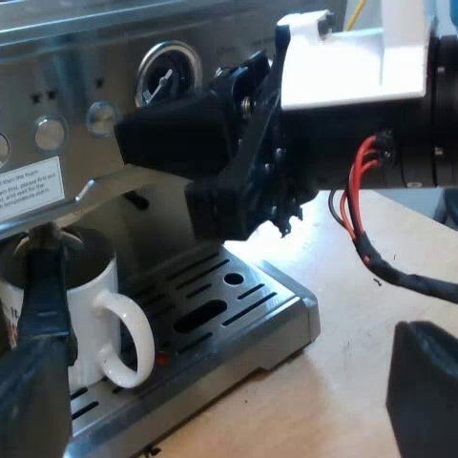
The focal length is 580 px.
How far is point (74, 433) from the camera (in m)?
0.394
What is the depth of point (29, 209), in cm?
28.8
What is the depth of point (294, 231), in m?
0.704
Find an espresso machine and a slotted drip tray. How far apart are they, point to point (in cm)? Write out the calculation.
Espresso machine: pixel (16, 88), depth ≈ 25.5 cm
Slotted drip tray: pixel (226, 322), depth ≈ 48.7 cm
Gap across the image ≈ 16.6 cm
Depth gap = 48.7 - 25.5 = 23.2 cm
Straight-line distance = sqrt(gap across the image^2 + depth gap^2) = sqrt(16.6^2 + 23.2^2) = 28.5 cm
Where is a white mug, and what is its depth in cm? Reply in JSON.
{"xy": [97, 307], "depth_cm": 38.5}
